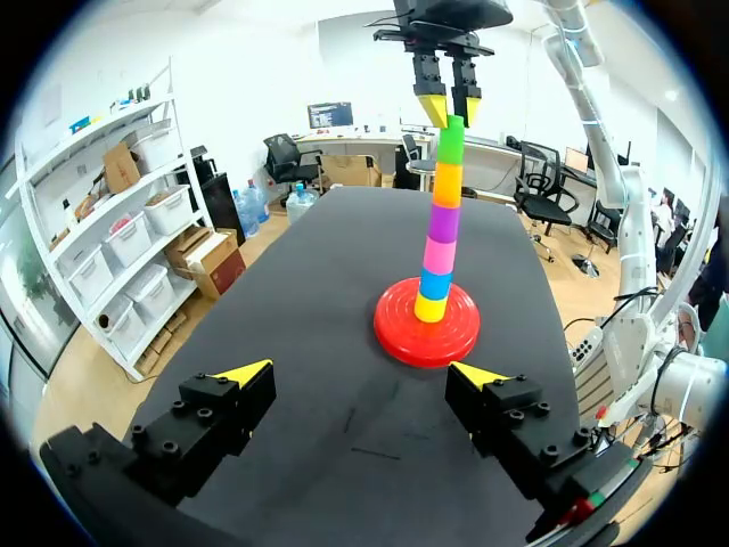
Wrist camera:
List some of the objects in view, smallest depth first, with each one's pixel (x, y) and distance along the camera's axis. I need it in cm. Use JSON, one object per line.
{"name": "red round plate", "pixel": [409, 340], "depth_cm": 34.1}
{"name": "cardboard box", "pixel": [214, 269], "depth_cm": 144.9}
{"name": "black office chair", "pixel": [538, 193], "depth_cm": 200.2}
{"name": "plastic water bottle", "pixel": [246, 205], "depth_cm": 220.7}
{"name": "black office chair", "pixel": [283, 163], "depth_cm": 240.3}
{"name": "plastic water bottle", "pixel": [263, 213], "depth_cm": 244.4}
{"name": "computer monitor", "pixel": [332, 114], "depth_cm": 246.5}

